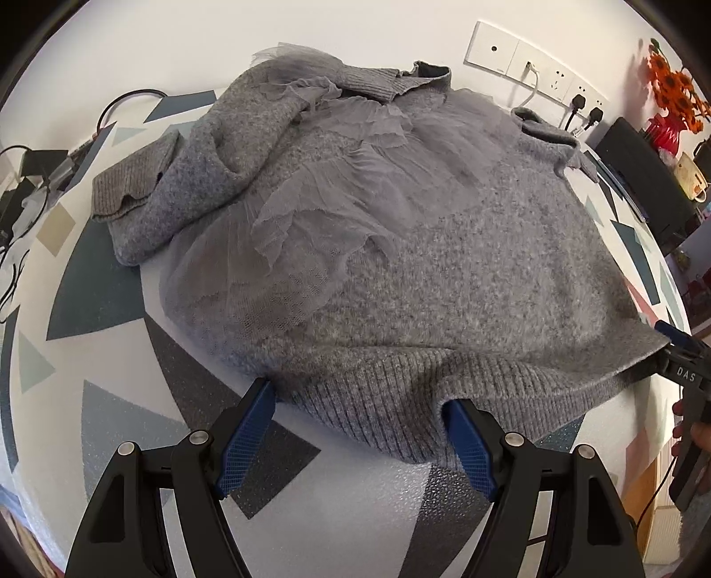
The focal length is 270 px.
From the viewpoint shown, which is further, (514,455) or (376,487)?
(376,487)

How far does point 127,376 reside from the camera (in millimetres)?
108

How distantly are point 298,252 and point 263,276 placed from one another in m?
0.02

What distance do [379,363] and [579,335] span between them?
0.480 feet

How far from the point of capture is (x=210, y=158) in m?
0.13

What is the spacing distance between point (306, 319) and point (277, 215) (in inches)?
2.61

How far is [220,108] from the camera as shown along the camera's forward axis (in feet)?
0.51

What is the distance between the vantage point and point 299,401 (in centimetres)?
11.4

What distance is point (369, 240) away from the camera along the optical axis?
0.496ft

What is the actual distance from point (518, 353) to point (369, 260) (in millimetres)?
101

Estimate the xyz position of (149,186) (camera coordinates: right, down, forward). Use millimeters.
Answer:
(-157, -92, 152)

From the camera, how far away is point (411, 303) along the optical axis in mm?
141

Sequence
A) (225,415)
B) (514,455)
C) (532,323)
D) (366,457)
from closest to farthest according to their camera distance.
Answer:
(514,455)
(225,415)
(366,457)
(532,323)

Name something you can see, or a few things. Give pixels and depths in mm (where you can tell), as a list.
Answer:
- patterned table (102, 284)
- sheer tulle ruffle (320, 213): 152 mm
- grey knitted sweater (444, 249): 157 mm

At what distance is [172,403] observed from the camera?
0.11 m

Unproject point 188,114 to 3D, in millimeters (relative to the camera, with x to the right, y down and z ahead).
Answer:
(-195, -224, 217)

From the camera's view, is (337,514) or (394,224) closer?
(337,514)

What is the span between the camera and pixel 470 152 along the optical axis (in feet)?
0.66
